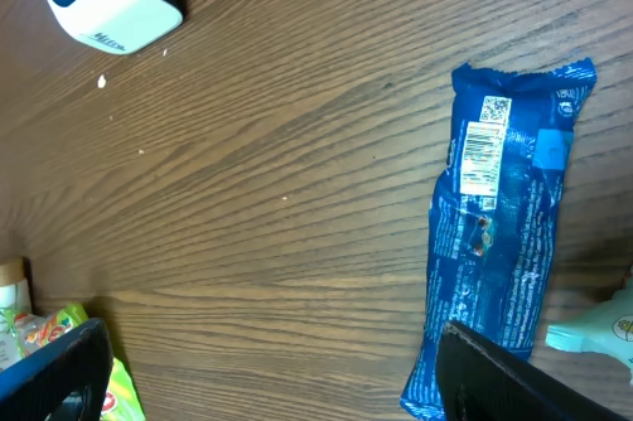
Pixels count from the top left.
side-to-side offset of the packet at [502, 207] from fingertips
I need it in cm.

11 right

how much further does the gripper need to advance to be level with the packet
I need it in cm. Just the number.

10

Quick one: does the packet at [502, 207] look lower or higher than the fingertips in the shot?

higher

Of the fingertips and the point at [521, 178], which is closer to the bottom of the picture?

the fingertips

